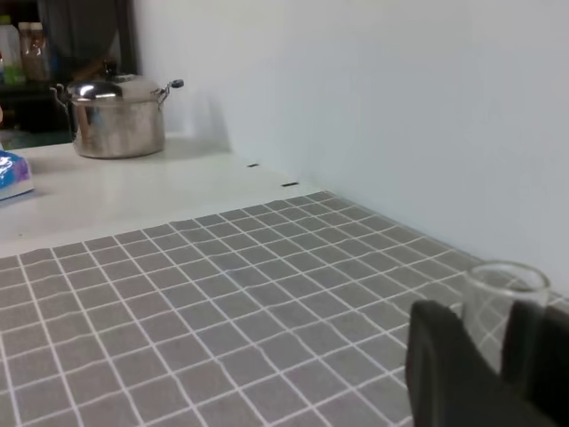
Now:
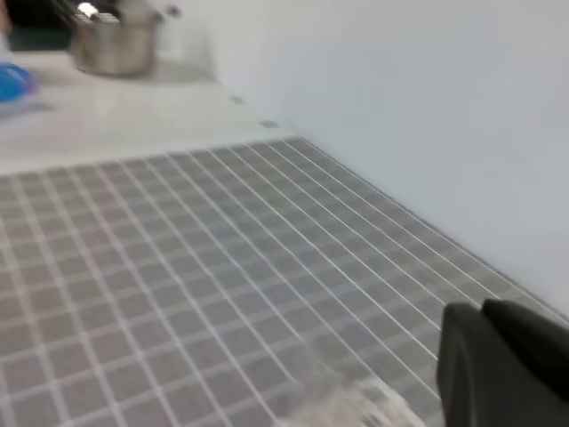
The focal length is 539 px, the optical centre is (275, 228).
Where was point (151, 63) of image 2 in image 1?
[160, 141]
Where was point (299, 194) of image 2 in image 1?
[328, 250]
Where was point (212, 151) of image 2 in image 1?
[222, 214]
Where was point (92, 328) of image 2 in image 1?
out of view
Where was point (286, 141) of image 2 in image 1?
[308, 196]
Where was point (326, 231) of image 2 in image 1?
[367, 289]
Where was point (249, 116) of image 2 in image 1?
[266, 178]
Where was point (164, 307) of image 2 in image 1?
[145, 411]
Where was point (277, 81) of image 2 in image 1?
[293, 135]
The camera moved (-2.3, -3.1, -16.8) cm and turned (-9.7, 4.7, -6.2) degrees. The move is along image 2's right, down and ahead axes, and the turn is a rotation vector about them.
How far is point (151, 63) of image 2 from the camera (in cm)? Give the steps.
Same point in image 1: (160, 141)
Lens distortion: small
Corrected for the turn = (160, 141) rotated by (9.7, -4.7, 6.2) degrees = (122, 25)
Shift in y = 25 - 63 = -38 px
Pixels from centre = 25 - 228 = -203 px
Depth = (focal length * move down - pixels from centre * move ahead) / shift = (539 * (-3.1) - (-203) * (-16.8)) / (-38) = (-1670.9 - 3410.4) / (-38) = -5081.3 / (-38) = 133.7 cm
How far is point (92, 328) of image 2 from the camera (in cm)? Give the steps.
Same point in image 1: out of view, so can't triangulate
Estimated depth: about 54.4 cm
